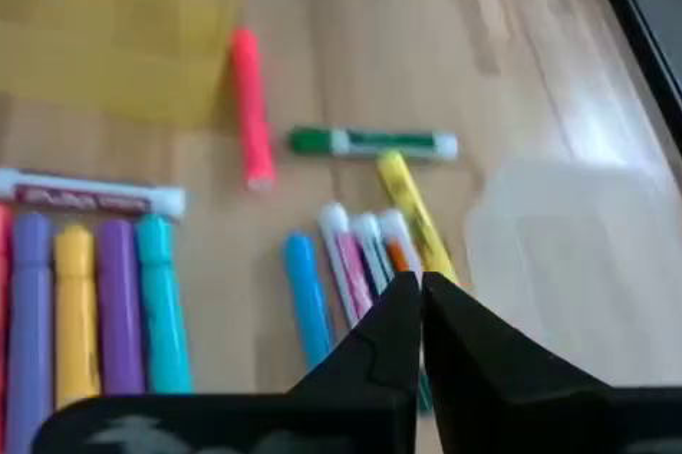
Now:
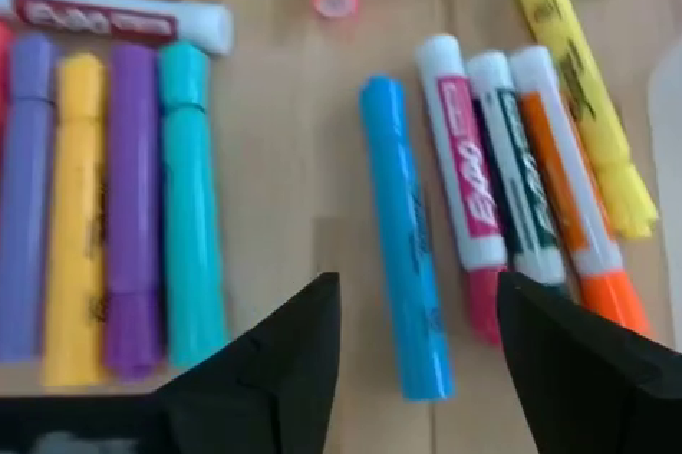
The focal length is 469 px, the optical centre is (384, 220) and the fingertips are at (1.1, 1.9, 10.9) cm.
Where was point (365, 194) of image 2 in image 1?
[289, 316]
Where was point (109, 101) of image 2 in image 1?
[99, 263]
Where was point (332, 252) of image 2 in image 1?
[270, 359]
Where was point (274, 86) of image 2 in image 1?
[218, 243]
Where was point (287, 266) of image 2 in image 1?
[238, 375]
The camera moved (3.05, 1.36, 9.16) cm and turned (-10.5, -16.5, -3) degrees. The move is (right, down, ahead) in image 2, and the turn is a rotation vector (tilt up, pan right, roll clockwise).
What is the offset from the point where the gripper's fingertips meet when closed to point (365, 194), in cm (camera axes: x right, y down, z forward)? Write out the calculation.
Match in image 1: (289, 316)
Lens distortion: small
With the camera's turn undone = (289, 316) rotated by (10.5, 16.5, 3) degrees = (424, 226)
Shift in x = 424 - 365 = 59 px
Pixels from centre = 424 - 384 = 40 px
Depth = (focal length × move right - pixels from centre × move ahead) / shift = (469 × 3.05 - 40 × 9.16) / 59 = (1430.45 - 366.4) / 59 = 1064.05 / 59 = 18.0 cm
Right of the camera = (x - centre x) × depth / focal length = (365 - 384) × 18.0 / 469 = -0.7 cm
Down from the camera = (y - centre y) × depth / focal length = (194 - 220) × 18.0 / 469 = -1.0 cm
Offset = (right, down, depth) - fingertips = (-0.7, -1.0, 18.0) - (1.1, 1.9, 10.9) = (-1.8, -2.9, 7.1) cm
If I closed now, would that point be between the fingertips? no
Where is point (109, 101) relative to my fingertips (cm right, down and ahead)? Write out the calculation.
Match in image 1: (99, 263)
Lens distortion: small
With the camera's turn undone = (99, 263) rotated by (10.5, 16.5, 3) degrees = (260, 166)
Shift in x = 260 - 109 = 151 px
Pixels from centre = 260 - 384 = -124 px
Depth = (focal length × move right - pixels from centre × move ahead) / shift = (469 × 3.05 - (-124) × 9.16) / 151 = (1430.45 - (-1135.84)) / 151 = 2566.29 / 151 = 17.0 cm
Right of the camera ≈ -10.1 cm
Down from the camera ≈ -4.4 cm
Offset = (right, down, depth) - fingertips = (-10.1, -4.4, 17.0) - (1.1, 1.9, 10.9) = (-11.2, -6.3, 6.1) cm
If I closed now, would that point be between the fingertips? no
